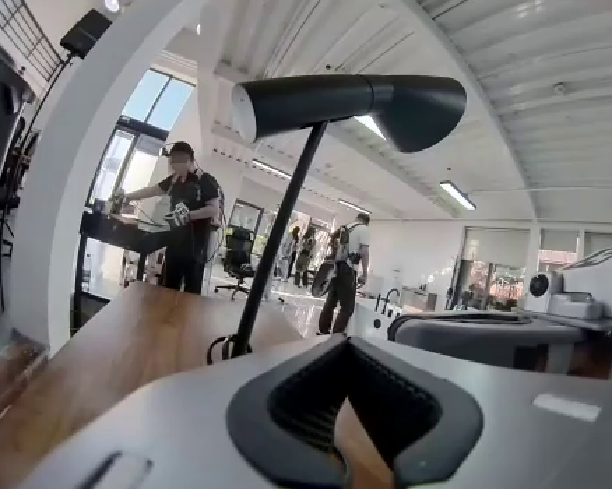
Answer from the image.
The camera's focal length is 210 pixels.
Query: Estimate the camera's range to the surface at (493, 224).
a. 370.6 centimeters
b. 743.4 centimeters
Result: a
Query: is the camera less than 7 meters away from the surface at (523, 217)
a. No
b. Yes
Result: b
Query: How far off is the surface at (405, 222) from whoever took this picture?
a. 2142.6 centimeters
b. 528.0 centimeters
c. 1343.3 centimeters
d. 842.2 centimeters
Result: b
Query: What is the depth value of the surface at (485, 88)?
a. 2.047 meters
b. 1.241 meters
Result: b
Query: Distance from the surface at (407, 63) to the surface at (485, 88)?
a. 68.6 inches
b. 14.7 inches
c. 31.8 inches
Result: c
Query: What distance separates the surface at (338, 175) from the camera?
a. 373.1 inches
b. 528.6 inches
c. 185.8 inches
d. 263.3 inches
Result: c
